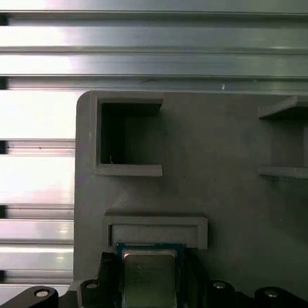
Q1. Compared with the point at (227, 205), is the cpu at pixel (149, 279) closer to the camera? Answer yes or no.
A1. yes

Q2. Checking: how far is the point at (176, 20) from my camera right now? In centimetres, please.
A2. Close to 17.7 cm.

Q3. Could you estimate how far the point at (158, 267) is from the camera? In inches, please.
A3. About 5.7 in.

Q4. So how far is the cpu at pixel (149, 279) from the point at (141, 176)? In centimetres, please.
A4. approx 5.5 cm

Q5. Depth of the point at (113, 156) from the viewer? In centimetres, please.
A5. 15.9 cm, roughly.

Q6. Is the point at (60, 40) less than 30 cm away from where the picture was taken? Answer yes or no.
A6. yes

